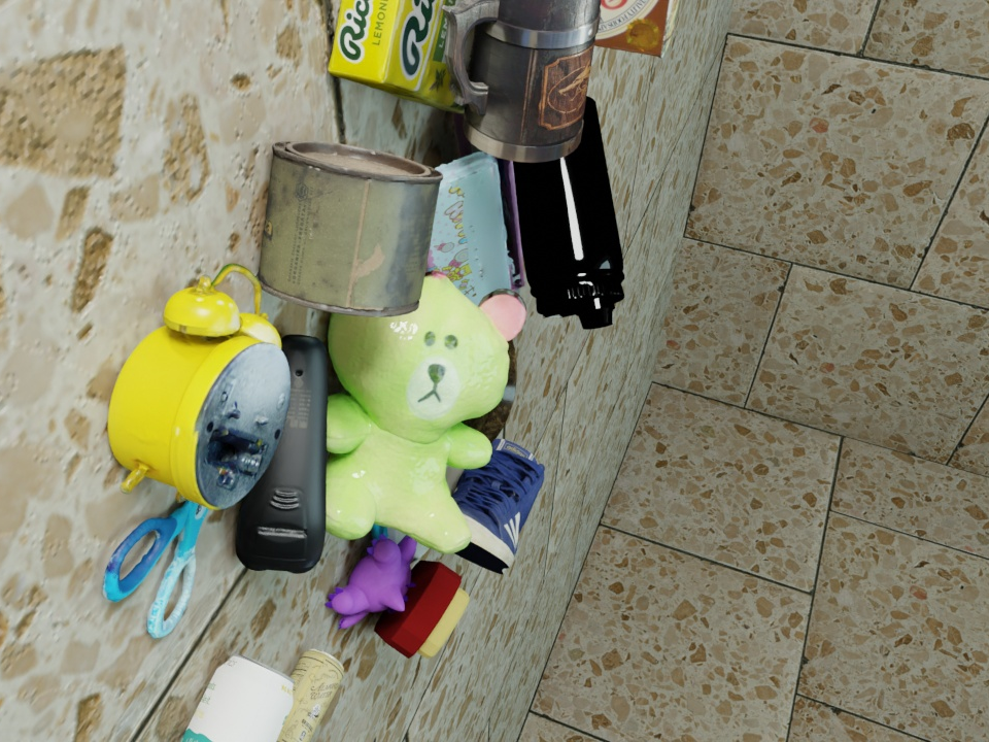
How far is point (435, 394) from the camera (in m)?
0.606
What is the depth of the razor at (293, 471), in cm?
57.9
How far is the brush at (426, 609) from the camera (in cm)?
86.9
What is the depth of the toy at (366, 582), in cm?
81.5
